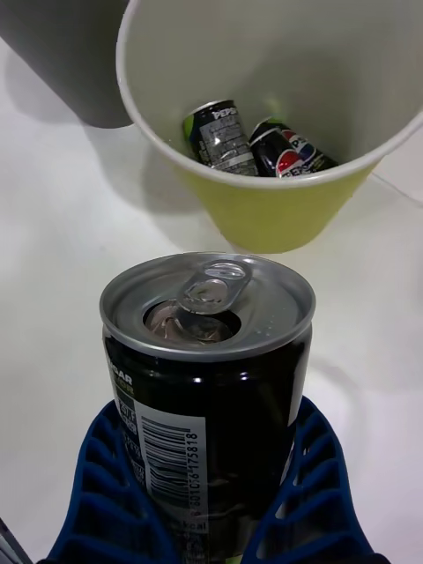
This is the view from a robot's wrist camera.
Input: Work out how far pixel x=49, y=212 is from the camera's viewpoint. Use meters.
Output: Around 0.464 meters
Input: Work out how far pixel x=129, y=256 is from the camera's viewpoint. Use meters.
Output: Around 0.436 meters
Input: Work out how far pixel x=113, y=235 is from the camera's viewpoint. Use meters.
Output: Around 0.444 meters
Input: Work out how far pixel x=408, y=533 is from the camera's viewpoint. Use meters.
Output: Around 0.337 meters
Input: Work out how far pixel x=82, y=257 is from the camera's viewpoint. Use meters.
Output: Around 0.444 meters
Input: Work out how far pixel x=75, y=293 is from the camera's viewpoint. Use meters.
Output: Around 0.435 meters
